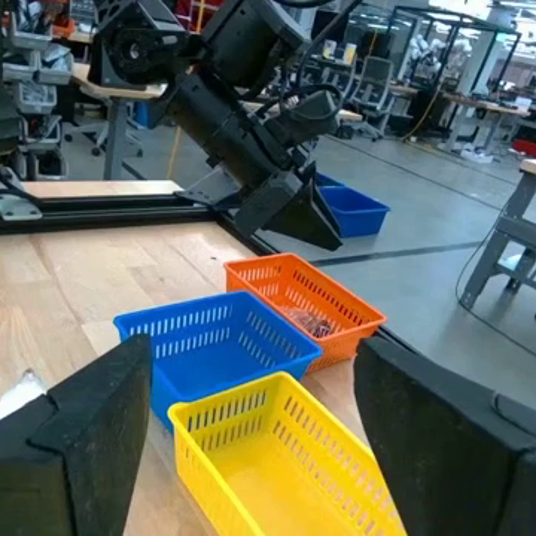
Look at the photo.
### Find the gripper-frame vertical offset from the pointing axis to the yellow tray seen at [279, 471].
down: 21.8 cm

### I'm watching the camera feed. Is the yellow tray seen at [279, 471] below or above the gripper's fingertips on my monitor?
below

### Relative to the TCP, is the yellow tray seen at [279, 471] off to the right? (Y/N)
Y

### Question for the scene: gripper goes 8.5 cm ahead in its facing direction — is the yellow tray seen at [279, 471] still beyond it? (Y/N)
Y

